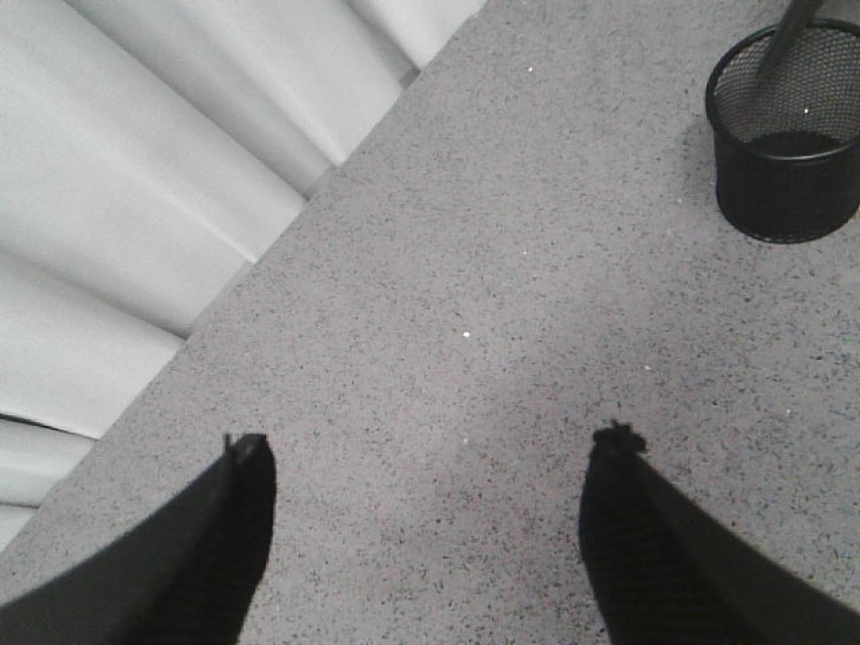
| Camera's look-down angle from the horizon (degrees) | 59 |
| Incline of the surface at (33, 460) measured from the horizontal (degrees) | 90 |
